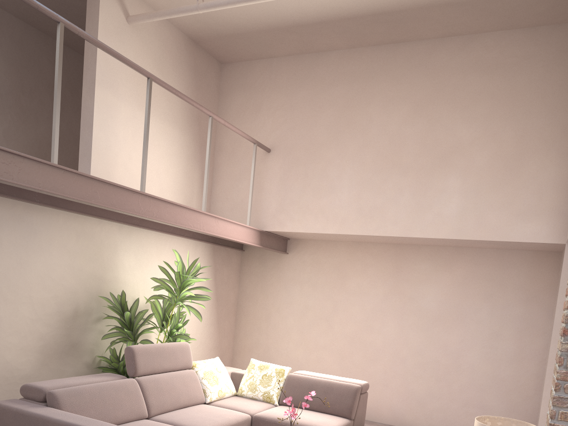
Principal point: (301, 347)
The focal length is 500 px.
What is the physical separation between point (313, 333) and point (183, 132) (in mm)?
2892

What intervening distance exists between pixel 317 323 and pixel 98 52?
3.77 meters

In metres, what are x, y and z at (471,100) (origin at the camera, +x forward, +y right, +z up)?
(5.07, 1.72, 2.49)

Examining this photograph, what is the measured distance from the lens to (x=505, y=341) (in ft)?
18.7

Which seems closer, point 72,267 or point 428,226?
point 72,267

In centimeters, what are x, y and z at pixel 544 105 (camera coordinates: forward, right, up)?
(480, 233, 231)

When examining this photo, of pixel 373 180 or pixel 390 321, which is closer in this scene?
pixel 373 180

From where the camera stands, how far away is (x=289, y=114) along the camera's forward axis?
5925 millimetres

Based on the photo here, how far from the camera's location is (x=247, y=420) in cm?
453

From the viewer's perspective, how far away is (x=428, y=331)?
6.05 metres

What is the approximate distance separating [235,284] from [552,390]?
4851 mm

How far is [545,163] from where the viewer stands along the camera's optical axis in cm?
482

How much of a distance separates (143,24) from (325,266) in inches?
129

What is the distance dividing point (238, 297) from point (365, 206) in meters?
2.39

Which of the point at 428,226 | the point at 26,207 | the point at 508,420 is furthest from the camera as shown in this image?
the point at 428,226

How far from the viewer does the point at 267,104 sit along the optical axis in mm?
6040

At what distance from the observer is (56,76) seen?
3.43 m

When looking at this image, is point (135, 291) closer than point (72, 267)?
No

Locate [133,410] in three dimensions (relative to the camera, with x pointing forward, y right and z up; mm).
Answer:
(3953, -1314, -498)

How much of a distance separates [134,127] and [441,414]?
4645 millimetres

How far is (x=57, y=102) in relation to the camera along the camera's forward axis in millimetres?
3450

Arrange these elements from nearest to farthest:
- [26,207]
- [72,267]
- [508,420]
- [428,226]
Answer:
[508,420], [26,207], [72,267], [428,226]

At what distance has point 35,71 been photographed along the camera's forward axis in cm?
590
